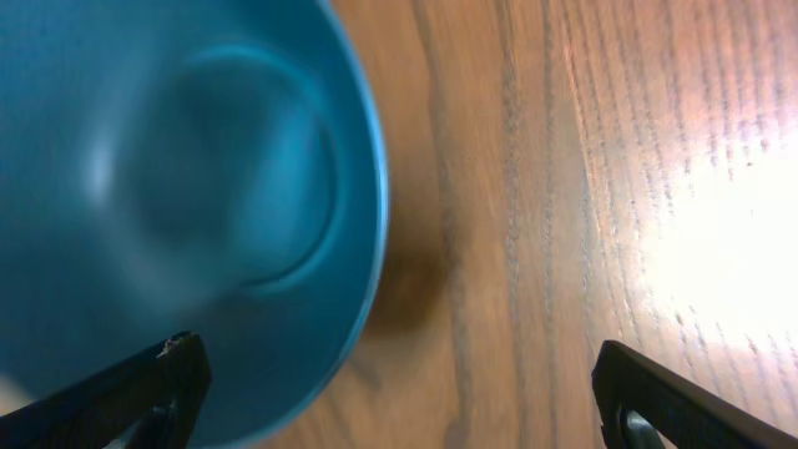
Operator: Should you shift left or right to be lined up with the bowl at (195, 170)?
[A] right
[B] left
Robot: [B]
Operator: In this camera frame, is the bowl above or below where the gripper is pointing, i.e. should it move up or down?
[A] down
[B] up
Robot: [B]
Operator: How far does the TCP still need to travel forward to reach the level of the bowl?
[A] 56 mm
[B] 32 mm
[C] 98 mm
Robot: [C]
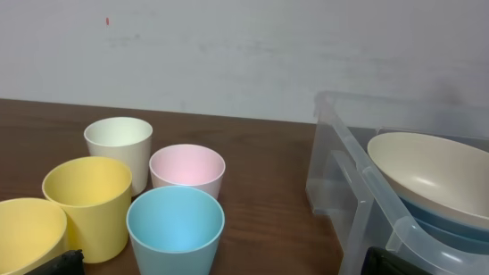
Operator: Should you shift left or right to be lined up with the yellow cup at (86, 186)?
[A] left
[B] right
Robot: [A]
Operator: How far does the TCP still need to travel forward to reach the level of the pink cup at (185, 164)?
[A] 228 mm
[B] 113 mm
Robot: [A]
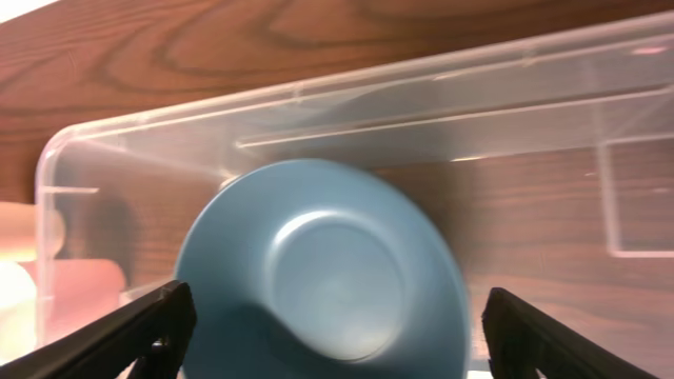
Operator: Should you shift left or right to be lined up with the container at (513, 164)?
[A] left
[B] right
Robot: [B]
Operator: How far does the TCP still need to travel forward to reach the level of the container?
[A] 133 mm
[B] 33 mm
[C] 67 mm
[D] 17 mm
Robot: [A]
